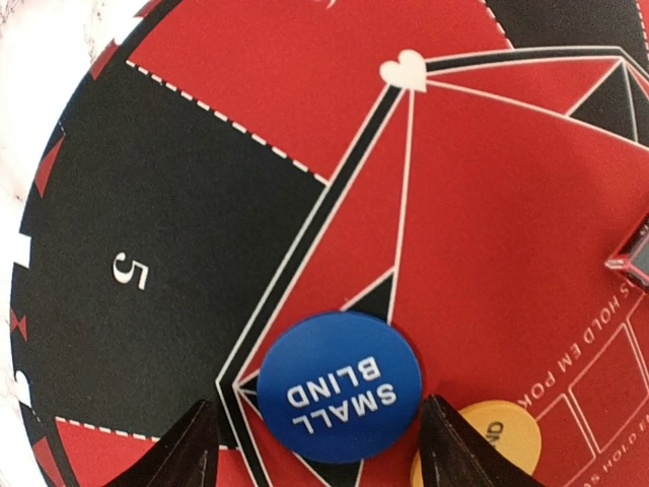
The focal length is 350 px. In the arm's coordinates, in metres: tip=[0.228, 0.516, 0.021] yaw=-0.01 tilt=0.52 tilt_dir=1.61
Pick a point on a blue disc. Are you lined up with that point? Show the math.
Blue disc: pixel (339, 385)
Where the gripper would land: (320, 418)
Offset right in the image ≈ 0.005 m
Offset up in the image ≈ 0.011 m
Image right, in the arm's axes = (cos(yaw), sin(yaw)) = (cos(-0.01), sin(-0.01)) = (1.000, -0.010)
Image up, in the arm's axes = (-sin(yaw), cos(yaw)) = (0.010, 1.000)
Move = offset right × image right + offset up × image up = 0.005 × (1.000, -0.010) + 0.011 × (0.010, 1.000) = (0.005, 0.011) m
Goal = tip + move = (0.228, 0.516) + (0.005, 0.011) = (0.233, 0.527) m
Length of the move = √(0.005² + 0.011²) = 0.012 m
Lined up (within 0.02 m)? 0.012 < 0.02, so yes
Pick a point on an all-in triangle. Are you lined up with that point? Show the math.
All-in triangle: pixel (606, 109)
Where the gripper would land: (320, 418)
Offset right in the image ≈ 0.116 m
Offset up in the image ≈ 0.103 m
Image right, in the arm's axes = (cos(yaw), sin(yaw)) = (cos(-0.01), sin(-0.01)) = (1.000, -0.010)
Image up, in the arm's axes = (-sin(yaw), cos(yaw)) = (0.010, 1.000)
Move = offset right × image right + offset up × image up = 0.116 × (1.000, -0.010) + 0.103 × (0.010, 1.000) = (0.117, 0.102) m
Goal = tip + move = (0.228, 0.516) + (0.117, 0.102) = (0.345, 0.618) m
Length of the move = √(0.117² + 0.102²) = 0.155 m
Lined up (within 0.02 m)? 0.155 ≥ 0.02, so no
